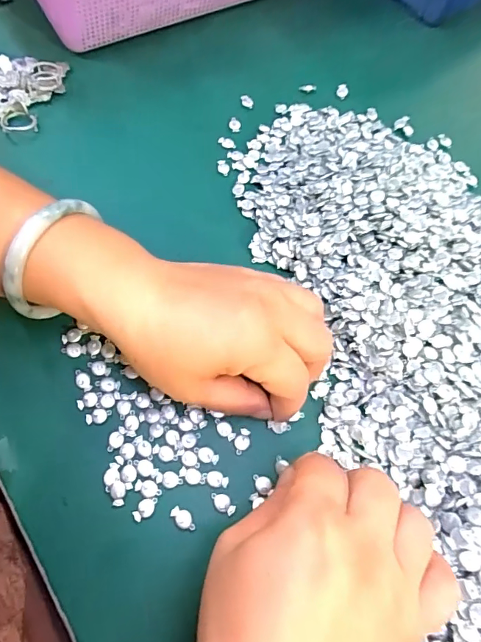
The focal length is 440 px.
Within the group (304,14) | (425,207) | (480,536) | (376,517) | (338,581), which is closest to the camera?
(338,581)

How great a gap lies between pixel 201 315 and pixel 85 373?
0.319 ft

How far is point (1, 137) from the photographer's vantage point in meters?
0.30

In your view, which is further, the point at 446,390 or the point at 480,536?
the point at 446,390

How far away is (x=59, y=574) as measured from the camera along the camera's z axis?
8.70 inches

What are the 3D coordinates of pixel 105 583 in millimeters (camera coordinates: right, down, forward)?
(-68, 131, 222)

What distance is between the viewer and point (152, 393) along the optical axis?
0.25 m

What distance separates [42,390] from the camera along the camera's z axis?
0.809 feet

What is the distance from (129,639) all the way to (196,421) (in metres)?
0.10

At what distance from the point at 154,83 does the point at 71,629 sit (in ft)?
1.20

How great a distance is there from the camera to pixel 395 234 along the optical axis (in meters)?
0.28

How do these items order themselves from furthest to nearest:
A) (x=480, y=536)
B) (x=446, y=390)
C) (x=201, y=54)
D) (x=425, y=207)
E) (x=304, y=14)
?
(x=304, y=14)
(x=201, y=54)
(x=425, y=207)
(x=446, y=390)
(x=480, y=536)

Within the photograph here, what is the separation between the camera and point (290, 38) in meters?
0.38

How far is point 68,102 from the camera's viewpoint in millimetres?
325

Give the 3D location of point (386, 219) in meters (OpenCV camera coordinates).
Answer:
(0.090, -0.064, 0.277)

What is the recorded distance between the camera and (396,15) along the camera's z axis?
1.348 feet

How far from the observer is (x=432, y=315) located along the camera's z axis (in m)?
0.27

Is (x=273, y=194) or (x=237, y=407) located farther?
(x=273, y=194)

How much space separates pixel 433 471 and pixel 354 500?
2.86 inches

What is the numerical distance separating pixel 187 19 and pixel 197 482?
1.234 feet

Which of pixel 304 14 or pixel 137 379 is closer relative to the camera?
pixel 137 379

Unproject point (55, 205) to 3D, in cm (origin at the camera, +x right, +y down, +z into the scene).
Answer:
(-9.3, -5.8, 20.7)

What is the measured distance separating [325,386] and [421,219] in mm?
120
